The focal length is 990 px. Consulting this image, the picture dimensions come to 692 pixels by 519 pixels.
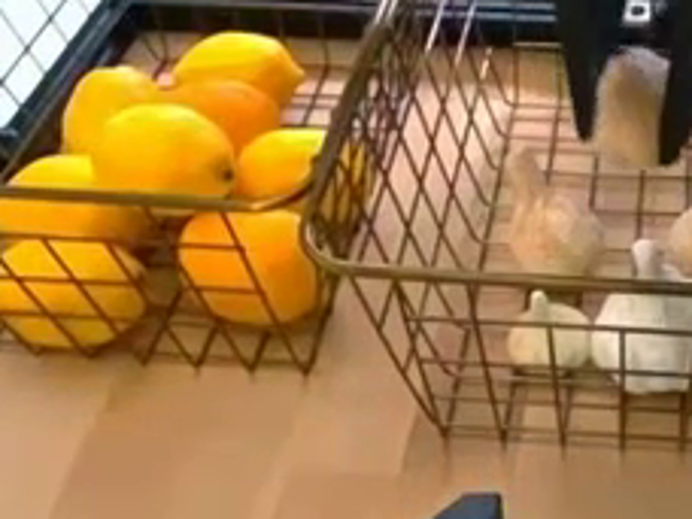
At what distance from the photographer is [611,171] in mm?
515

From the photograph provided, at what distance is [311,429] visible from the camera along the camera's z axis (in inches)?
17.09

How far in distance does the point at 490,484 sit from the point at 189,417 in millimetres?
138

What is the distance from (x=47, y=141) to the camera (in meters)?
0.596

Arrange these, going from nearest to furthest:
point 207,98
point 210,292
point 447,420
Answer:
point 447,420
point 210,292
point 207,98

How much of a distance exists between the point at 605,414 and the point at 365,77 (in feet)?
0.553

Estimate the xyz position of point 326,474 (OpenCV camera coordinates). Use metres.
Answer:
(-0.008, 0.090, 0.416)

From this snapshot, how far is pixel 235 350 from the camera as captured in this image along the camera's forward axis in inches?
18.51

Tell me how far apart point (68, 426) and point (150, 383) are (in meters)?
0.038

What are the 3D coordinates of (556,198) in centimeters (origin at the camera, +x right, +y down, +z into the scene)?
(9.6, -2.8, 44.7)

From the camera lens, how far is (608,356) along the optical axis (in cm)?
40.7

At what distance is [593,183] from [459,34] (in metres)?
0.155

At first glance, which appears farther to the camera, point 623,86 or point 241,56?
point 241,56

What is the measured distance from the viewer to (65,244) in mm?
470

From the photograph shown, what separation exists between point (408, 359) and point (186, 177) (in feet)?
0.418

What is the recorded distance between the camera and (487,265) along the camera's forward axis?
481 mm

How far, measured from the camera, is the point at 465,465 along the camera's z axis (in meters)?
0.404

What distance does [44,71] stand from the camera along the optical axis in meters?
0.626

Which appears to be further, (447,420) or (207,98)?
(207,98)

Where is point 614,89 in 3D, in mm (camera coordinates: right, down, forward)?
(92, -59, 333)

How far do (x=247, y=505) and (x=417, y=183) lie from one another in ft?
0.654

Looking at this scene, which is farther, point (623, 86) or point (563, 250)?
point (563, 250)

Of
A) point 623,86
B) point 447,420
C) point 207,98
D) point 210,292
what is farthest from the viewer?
point 207,98
